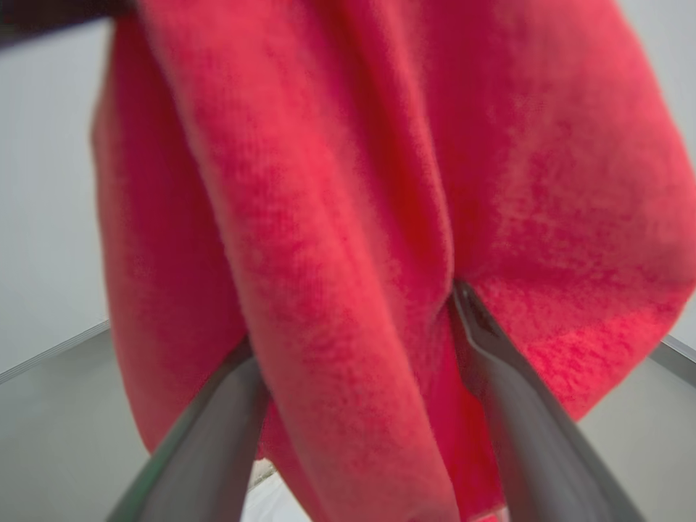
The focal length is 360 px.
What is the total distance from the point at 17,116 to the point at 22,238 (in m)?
0.141

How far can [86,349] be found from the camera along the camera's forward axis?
23.97 inches

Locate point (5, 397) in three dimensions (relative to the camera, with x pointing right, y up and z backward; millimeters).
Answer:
(-526, -210, -542)

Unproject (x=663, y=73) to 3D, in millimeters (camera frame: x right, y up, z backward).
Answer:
(381, 227, -401)

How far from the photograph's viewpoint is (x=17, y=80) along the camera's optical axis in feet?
1.112

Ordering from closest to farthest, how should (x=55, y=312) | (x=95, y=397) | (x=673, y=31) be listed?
1. (x=673, y=31)
2. (x=55, y=312)
3. (x=95, y=397)

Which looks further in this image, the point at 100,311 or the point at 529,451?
the point at 100,311

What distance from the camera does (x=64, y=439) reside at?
19.67 inches

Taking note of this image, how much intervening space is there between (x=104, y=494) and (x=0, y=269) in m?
0.305

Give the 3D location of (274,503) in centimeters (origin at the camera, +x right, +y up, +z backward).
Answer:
(-7.7, -25.6, -37.4)

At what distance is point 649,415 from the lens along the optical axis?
0.523 metres

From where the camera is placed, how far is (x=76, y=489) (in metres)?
0.456

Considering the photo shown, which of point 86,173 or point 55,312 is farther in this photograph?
point 55,312

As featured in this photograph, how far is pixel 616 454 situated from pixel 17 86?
0.846 meters

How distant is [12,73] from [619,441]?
0.861 meters

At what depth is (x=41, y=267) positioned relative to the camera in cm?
44.5

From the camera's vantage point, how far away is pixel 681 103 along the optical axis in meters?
0.400

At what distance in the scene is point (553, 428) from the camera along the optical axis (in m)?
0.061

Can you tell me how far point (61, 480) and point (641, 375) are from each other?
0.878m

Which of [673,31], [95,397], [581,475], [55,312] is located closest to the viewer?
[581,475]

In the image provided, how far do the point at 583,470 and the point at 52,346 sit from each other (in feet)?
2.150

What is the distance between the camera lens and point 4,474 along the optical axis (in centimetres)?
46.3
